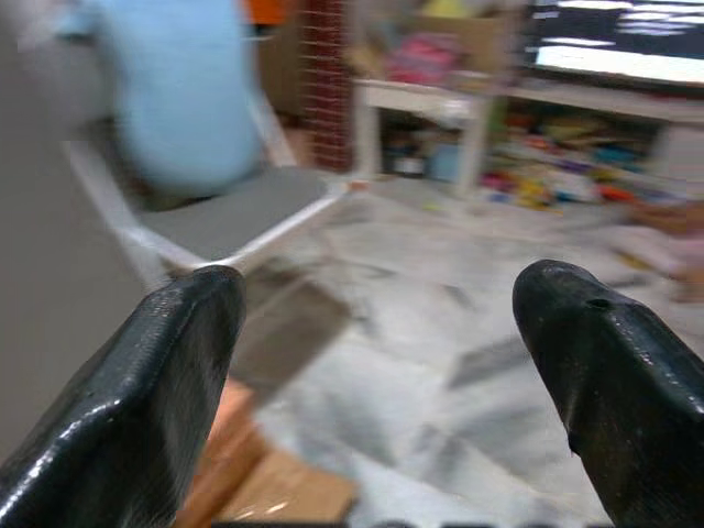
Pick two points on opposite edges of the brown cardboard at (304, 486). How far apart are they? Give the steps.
Physical size ~ 21.8 cm
Edges: (243, 486), (355, 487)
Size in pixels = sqrt((355 - 243)**2 + (487 - 486)**2) = 112 px
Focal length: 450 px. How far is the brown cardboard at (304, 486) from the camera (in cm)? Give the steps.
Depth = focal length * physical size / size in pixels = 450 * 21.8 / 112 = 87.6 cm
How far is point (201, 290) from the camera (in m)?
0.078
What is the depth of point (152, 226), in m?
0.873
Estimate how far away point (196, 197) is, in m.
0.918
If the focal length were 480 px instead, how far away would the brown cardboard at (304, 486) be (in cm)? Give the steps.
Depth = focal length * physical size / size in pixels = 480 * 21.8 / 112 = 93.4 cm
